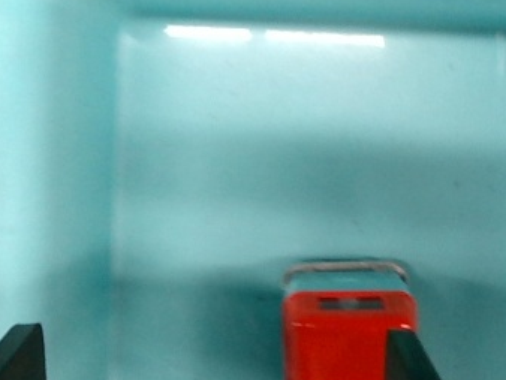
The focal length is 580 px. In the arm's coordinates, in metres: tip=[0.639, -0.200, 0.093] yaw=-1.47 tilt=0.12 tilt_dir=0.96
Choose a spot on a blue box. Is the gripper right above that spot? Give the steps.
Blue box: pixel (202, 108)
Going straight down, the gripper lands at: (250, 261)
Gap right in the picture ≈ -0.019 m
Gap up in the picture ≈ 0.066 m
Picture right, in the arm's axes = (cos(yaw), sin(yaw)) = (cos(-1.47), sin(-1.47)) = (0.101, -0.995)
Picture up, in the arm's axes = (-sin(yaw), cos(yaw)) = (0.995, 0.101)
Move = gap right * picture right + gap up * picture up = -0.019 * (0.101, -0.995) + 0.066 * (0.995, 0.101) = (0.064, 0.026) m
Goal = tip + move = (0.639, -0.200) + (0.064, 0.026) = (0.703, -0.174) m
Distance to move = sqrt(0.064^2 + 0.026^2) = 0.069 m
Lined up (within 0.02 m)? 0.069 >= 0.02, so no
